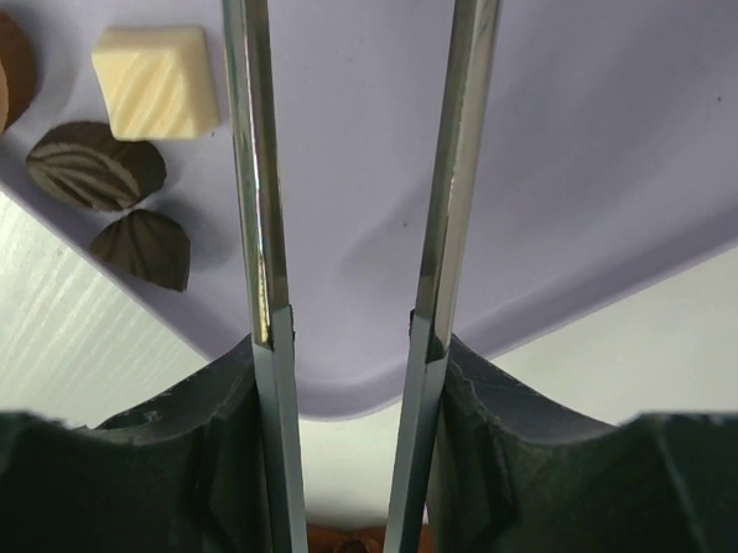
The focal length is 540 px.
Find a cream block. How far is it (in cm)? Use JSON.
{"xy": [149, 58], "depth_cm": 12.8}
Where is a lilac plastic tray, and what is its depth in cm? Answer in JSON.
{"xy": [681, 126], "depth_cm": 14.5}
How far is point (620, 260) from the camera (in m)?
0.17
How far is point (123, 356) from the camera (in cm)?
21.3
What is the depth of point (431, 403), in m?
0.09
